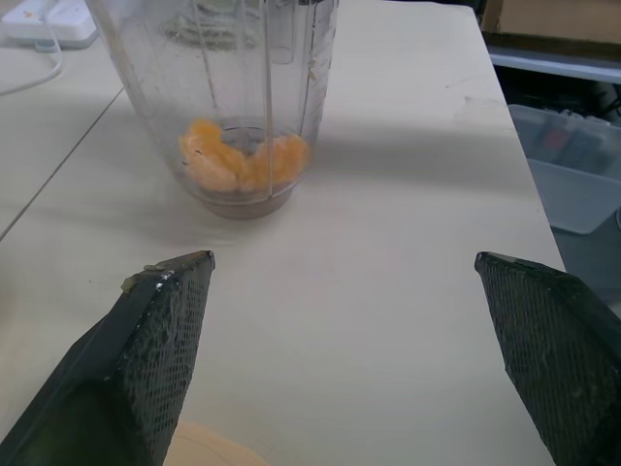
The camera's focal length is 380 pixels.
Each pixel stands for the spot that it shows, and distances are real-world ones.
Euclidean point (133, 74)–point (586, 121): 48.3in
point (586, 121) depth estimate: 40.6in
distance camera to point (177, 52): 6.2in
camera-to-point (102, 222) distance: 10.4in
point (431, 101) distance from lens: 14.9in
point (431, 101) to point (102, 222) dist: 12.3in
greater camera distance (point (133, 74), point (354, 299)): point (354, 299)
